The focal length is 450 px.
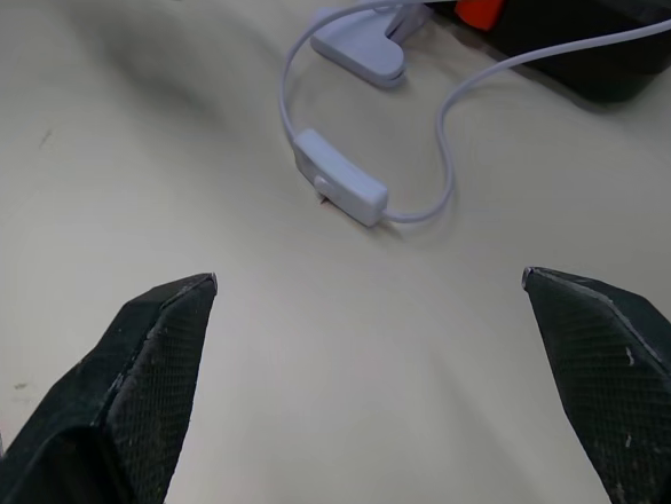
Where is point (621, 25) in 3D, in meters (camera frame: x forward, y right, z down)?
(0.265, 0.169, -0.134)

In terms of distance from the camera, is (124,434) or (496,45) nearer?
(124,434)

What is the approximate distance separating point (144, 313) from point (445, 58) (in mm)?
309

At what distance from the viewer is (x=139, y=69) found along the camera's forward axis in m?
0.272

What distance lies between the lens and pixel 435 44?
0.328m

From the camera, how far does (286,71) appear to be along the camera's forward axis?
292 mm

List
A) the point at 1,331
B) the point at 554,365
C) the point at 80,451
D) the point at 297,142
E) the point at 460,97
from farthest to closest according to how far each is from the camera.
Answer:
the point at 460,97 → the point at 297,142 → the point at 1,331 → the point at 554,365 → the point at 80,451

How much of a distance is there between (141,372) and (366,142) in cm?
22.7

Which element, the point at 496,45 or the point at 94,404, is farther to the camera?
the point at 496,45

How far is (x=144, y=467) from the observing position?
0.214 feet

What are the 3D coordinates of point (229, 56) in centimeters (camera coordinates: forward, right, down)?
(29.0, -6.9, -12.8)

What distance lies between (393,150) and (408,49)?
100 mm

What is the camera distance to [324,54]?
301 mm

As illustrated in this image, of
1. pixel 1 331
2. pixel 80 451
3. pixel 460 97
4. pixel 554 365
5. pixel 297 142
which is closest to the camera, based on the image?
pixel 80 451

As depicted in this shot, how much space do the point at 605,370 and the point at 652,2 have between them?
0.278 meters

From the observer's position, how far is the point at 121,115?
0.828 feet

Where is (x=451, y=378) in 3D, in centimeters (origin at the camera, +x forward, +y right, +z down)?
(19.8, 5.1, 5.5)

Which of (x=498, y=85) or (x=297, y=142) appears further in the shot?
(x=498, y=85)

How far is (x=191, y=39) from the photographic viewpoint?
292mm

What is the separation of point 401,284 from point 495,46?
0.724ft

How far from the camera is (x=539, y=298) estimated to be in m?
0.097

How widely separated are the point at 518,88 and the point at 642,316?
286 mm

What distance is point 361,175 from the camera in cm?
23.1
